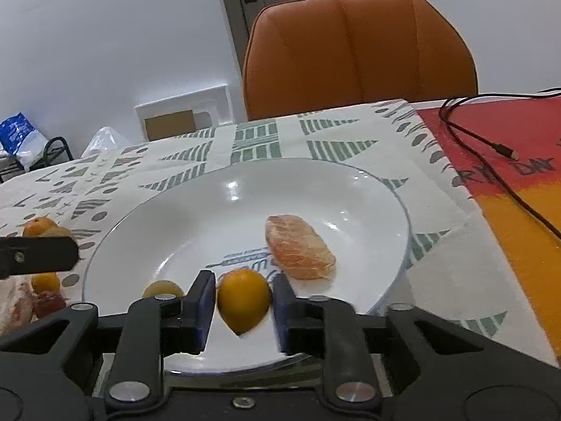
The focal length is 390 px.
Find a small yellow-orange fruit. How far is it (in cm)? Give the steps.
Position in the image: (243, 299)
Endpoints: (220, 313), (267, 283)
Apparent size = sqrt((267 - 220)^2 + (313 - 283)^2) = 56 px
True size ≈ 1.9 cm
Depth = focal length * true size / apparent size = 390 * 1.9 / 56 = 13.2 cm
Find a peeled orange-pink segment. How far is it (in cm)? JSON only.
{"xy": [298, 248], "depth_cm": 23.4}
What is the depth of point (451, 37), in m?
0.65
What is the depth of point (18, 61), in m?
1.73
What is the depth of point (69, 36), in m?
1.66
